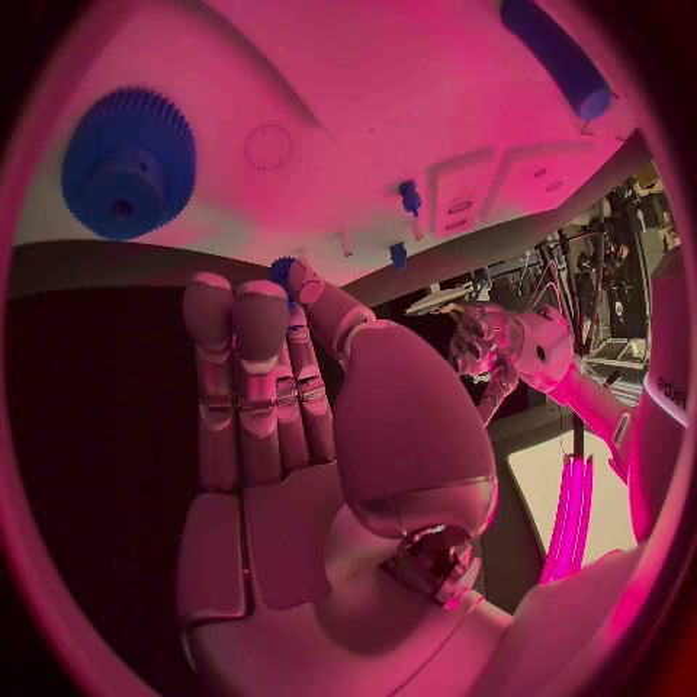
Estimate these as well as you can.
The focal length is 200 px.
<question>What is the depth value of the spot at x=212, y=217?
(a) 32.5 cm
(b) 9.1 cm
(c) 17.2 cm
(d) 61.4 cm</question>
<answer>b</answer>
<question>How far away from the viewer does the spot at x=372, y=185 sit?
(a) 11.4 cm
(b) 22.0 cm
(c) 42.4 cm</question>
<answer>a</answer>
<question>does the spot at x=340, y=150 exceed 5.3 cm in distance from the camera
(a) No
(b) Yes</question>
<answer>b</answer>
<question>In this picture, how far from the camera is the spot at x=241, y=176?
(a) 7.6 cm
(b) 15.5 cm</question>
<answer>a</answer>
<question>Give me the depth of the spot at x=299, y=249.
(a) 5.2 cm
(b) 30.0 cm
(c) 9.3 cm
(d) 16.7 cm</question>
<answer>d</answer>
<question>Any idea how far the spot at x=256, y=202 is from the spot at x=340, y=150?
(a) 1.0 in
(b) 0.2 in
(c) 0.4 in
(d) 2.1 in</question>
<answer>d</answer>
